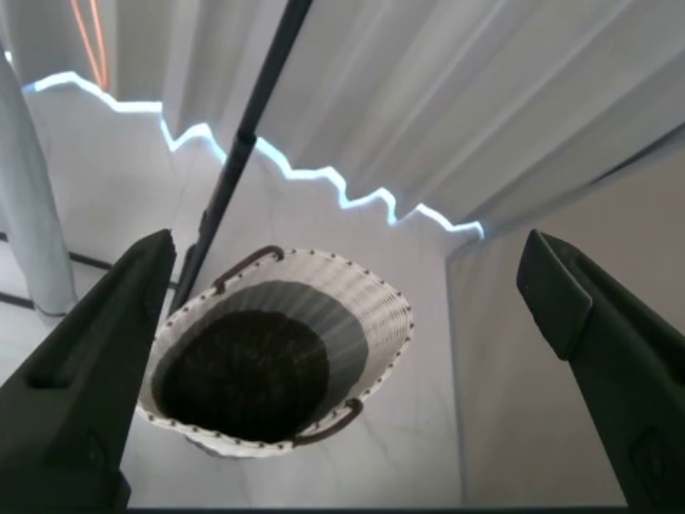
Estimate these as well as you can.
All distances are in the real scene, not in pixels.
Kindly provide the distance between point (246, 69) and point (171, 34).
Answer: 207 millimeters.
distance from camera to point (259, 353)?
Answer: 1198 millimeters.
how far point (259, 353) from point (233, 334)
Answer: 88 millimeters.
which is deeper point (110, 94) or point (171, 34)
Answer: Point (110, 94).
